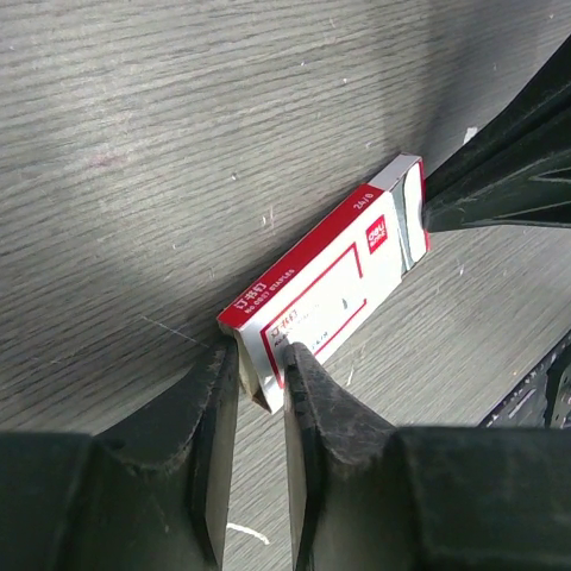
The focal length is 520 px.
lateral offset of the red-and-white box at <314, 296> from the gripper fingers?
right 1.7 cm
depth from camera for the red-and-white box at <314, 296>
~15.1 cm
